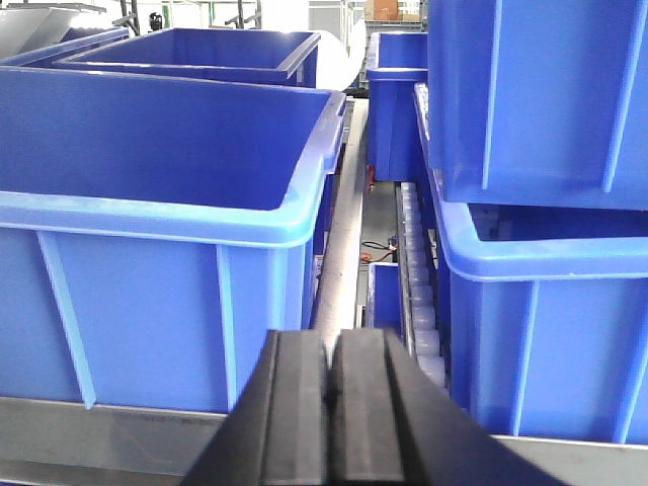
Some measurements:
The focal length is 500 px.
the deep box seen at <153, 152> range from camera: 23.0 in
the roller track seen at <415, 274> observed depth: 22.4 in
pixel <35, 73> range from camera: 22.5 in
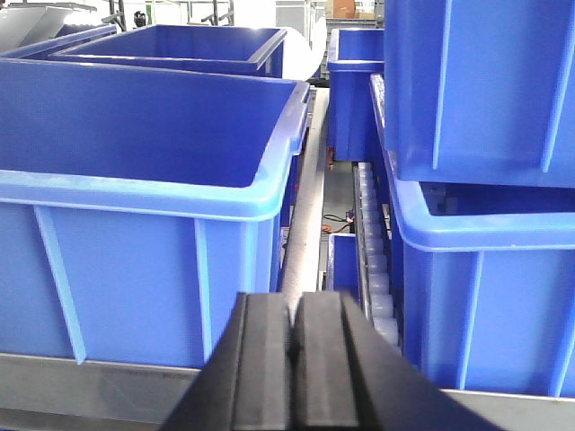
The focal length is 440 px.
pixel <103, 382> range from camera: 13.5 in
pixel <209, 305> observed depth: 12.1 in
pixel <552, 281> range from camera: 11.2 in
